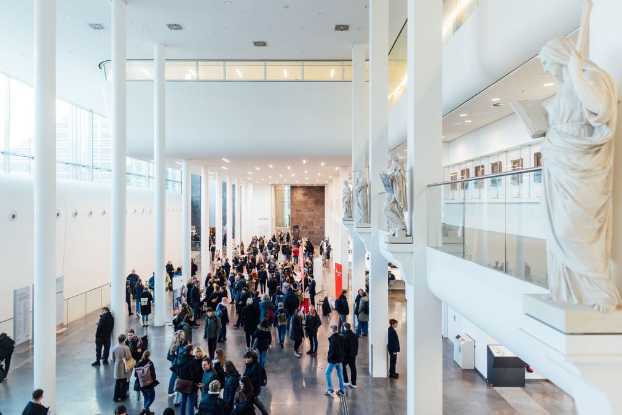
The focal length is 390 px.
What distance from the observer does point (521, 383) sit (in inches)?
357

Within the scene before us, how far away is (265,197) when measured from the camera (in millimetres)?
45438

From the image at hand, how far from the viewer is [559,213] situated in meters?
2.35

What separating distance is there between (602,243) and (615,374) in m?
0.76

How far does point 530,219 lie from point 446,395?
21.0 ft

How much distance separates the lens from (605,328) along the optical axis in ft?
7.14

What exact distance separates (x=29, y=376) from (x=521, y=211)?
10.6m

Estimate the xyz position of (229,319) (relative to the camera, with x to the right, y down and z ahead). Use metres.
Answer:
(-2.90, 3.98, 13.91)

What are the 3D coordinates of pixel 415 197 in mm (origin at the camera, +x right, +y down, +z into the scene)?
(1575, -149, 5914)

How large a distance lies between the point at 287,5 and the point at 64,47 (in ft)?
27.0

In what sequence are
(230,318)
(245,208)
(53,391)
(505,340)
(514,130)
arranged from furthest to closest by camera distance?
1. (245,208)
2. (230,318)
3. (514,130)
4. (53,391)
5. (505,340)

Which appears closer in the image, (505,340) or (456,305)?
(505,340)

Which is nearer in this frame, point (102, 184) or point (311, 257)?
point (102, 184)

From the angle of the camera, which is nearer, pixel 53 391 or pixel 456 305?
pixel 456 305

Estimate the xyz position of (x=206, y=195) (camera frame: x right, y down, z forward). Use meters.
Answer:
(-6.33, -0.71, 23.75)

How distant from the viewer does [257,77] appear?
16.0 m

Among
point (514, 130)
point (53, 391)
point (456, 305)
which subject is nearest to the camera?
point (456, 305)

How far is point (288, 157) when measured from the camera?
731 inches

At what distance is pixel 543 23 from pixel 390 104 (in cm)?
1009

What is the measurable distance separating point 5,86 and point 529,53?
60.1 ft

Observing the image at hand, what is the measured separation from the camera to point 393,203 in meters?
6.26

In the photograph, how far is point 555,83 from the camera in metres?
7.46

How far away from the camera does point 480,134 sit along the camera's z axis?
1210 centimetres
